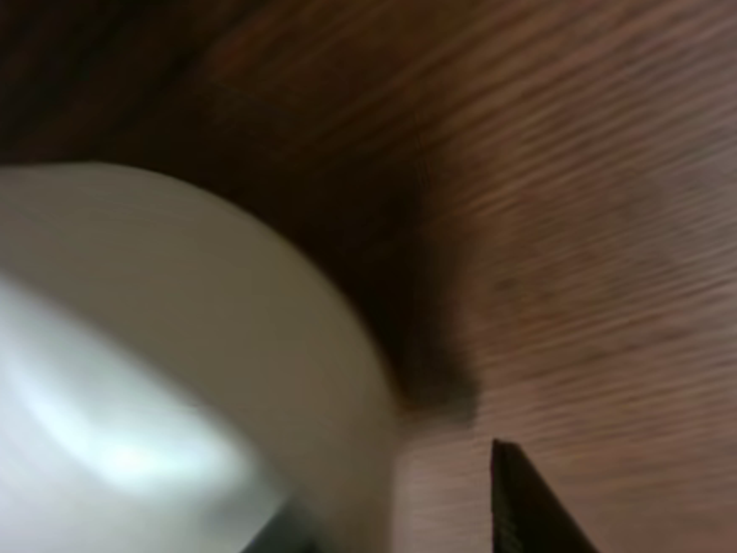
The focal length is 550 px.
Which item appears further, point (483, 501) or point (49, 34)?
point (483, 501)

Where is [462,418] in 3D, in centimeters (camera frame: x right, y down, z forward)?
(1.9, 2.8, 10.6)

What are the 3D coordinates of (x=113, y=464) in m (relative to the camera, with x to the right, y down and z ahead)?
(-0.053, 0.039, 0.118)

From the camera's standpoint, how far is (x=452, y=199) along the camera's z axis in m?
0.085

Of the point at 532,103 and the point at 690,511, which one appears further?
the point at 690,511

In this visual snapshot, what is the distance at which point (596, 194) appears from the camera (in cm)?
7.7

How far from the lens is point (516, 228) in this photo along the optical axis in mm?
84

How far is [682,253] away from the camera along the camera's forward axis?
77 mm

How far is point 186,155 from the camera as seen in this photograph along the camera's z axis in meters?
0.097

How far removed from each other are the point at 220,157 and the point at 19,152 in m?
0.044

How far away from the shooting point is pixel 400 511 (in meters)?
0.125

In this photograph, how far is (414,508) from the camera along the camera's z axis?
0.123m

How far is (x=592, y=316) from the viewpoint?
0.087m

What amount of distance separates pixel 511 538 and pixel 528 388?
0.110 feet

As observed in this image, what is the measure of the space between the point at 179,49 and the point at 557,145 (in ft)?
0.197

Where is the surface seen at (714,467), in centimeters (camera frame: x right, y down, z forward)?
(6.2, 3.4, 9.3)

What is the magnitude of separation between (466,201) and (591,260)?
21 mm

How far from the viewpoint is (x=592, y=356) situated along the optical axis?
90 mm

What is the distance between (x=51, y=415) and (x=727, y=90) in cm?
13.2

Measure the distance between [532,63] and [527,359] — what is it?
0.049 m
